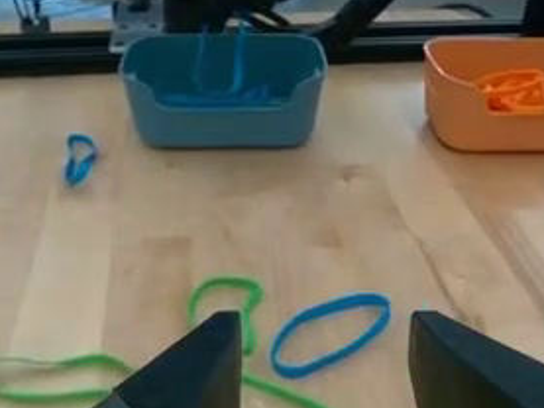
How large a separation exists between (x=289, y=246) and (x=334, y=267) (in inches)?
1.34

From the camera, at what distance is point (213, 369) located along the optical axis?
80 mm

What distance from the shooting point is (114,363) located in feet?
1.01

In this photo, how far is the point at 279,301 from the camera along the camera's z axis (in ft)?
1.15

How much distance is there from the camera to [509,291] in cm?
35.8

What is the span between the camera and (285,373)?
302 millimetres

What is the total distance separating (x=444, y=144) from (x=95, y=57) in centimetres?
34.4

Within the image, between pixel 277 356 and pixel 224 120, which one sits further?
pixel 224 120

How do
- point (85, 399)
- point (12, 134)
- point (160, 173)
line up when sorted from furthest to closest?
point (12, 134)
point (160, 173)
point (85, 399)

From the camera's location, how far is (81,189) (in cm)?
44.7

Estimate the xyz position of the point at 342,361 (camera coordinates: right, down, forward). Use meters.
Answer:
(0.035, 0.078, 0.311)

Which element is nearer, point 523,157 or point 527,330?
point 527,330

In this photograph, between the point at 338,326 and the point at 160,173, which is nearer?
the point at 338,326

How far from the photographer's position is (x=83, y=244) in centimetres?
39.2

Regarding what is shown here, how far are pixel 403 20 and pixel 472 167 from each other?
0.33 meters

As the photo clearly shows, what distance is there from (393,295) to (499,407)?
284mm

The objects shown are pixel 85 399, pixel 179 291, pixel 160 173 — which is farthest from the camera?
pixel 160 173

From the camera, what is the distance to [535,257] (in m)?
0.39

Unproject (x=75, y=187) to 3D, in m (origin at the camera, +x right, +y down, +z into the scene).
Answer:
(-0.137, -0.011, 0.446)

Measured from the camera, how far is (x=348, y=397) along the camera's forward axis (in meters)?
0.29

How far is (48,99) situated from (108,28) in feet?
0.52

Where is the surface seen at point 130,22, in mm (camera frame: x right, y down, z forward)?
(-150, -192, 685)

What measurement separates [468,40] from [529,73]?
0.06 metres
